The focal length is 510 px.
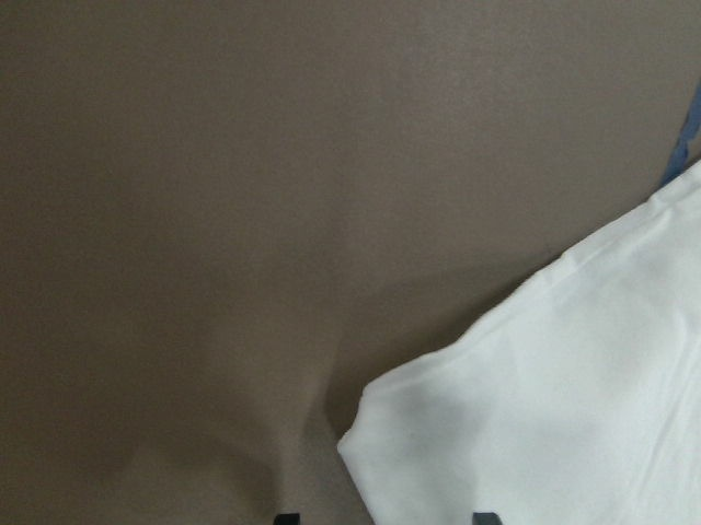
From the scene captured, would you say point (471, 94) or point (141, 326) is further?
point (471, 94)

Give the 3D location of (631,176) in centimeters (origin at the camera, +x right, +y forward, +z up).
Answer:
(11.6, 21.1, 3.7)

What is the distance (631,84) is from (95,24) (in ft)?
0.651

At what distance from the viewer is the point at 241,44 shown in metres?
0.151

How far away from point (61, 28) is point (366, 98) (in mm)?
88

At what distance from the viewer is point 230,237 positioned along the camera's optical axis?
15.1cm

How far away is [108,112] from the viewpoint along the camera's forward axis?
13.8 cm

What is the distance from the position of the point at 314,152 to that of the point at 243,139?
22 mm

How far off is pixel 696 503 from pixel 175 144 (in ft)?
0.828

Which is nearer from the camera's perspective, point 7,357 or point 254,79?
point 7,357

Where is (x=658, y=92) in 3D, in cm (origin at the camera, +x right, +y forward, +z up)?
(13.1, 21.5, 7.4)

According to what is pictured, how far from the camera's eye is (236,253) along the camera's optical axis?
0.152m

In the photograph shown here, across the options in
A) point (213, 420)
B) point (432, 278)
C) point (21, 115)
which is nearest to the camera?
point (21, 115)

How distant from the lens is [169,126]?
5.67 inches

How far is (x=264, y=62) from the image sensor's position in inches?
6.04

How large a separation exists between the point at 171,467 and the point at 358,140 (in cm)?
11.4

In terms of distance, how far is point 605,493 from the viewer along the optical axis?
0.623 ft

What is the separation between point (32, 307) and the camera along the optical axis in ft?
0.436

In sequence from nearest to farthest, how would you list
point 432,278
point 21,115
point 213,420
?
point 21,115 < point 213,420 < point 432,278

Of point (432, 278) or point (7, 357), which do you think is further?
point (432, 278)

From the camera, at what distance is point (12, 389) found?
13.2cm

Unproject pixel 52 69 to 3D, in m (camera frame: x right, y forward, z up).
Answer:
(-0.078, 0.133, 0.051)

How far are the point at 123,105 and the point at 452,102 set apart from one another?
10.6cm
